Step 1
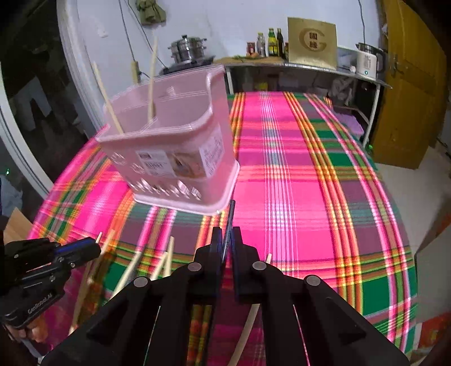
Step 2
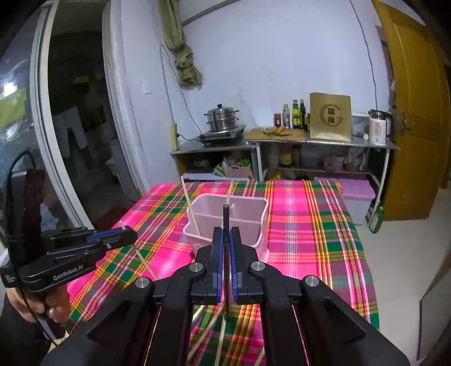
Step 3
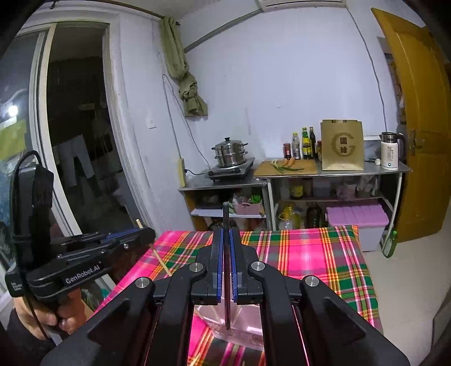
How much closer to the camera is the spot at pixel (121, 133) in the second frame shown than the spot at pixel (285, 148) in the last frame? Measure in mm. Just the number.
265
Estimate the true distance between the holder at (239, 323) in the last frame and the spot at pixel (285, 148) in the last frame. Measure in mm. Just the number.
1403
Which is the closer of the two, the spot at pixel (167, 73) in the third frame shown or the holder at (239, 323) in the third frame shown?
holder at (239, 323) in the third frame shown
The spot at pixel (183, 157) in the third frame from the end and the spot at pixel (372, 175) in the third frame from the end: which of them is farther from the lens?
spot at pixel (372, 175) in the third frame from the end
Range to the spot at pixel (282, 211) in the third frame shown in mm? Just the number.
1459
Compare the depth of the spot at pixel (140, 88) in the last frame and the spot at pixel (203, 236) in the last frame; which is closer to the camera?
spot at pixel (203, 236) in the last frame
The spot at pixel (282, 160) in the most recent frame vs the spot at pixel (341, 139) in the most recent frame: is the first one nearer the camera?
nope
